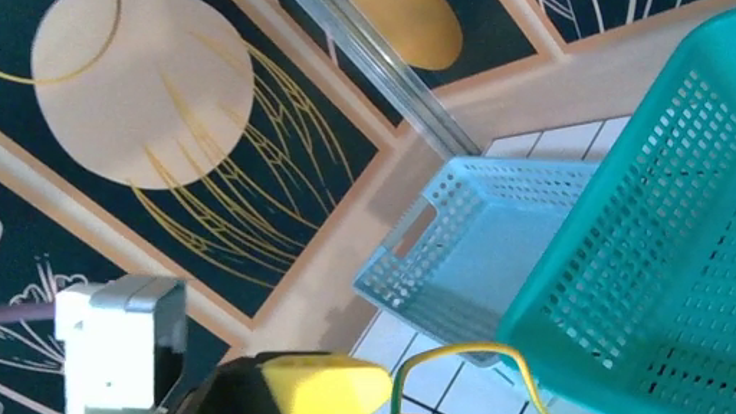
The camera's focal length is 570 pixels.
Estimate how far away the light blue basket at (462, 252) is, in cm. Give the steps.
True size ≈ 22.5 cm
Opposite edges: (414, 326), (514, 159)
Apparent size = √((514 − 414)² + (326 − 159)²) = 195 px
Distance = focal length × true size / apparent size = 570 × 22.5 / 195 = 65.8 cm
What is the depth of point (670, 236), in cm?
45.2
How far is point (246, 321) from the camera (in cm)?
75.6
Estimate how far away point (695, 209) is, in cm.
46.1
